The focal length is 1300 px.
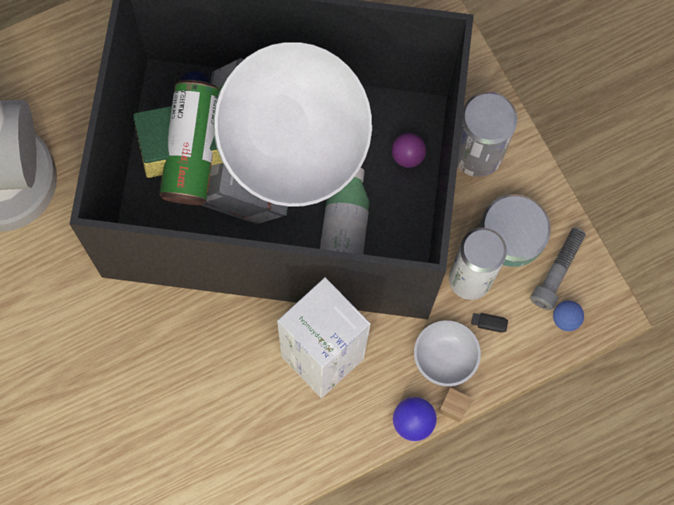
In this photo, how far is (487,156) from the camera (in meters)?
1.55

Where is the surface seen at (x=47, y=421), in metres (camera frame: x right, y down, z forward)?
(-0.342, 0.199, 1.534)

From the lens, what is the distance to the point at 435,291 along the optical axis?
4.743 feet

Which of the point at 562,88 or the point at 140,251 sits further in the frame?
the point at 562,88

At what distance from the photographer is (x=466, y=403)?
59.88 inches

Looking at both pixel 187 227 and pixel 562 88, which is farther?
pixel 562 88

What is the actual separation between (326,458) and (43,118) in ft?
1.82

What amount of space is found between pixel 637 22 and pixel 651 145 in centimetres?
26.2

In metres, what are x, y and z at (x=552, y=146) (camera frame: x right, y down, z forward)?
(0.418, -0.206, 2.525)

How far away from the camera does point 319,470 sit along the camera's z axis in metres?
1.52

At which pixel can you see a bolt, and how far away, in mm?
(557, 271), 1570 mm

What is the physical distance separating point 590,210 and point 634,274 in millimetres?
147

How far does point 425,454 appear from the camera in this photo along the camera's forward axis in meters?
2.35

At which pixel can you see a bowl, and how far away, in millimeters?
(292, 124), 1487 millimeters

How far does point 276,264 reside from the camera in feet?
4.66

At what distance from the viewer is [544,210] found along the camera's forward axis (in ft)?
5.20

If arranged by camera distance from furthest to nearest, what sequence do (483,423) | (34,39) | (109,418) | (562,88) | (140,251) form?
1. (562,88)
2. (483,423)
3. (34,39)
4. (109,418)
5. (140,251)

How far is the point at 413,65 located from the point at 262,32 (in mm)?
187

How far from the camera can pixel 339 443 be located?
1533 millimetres
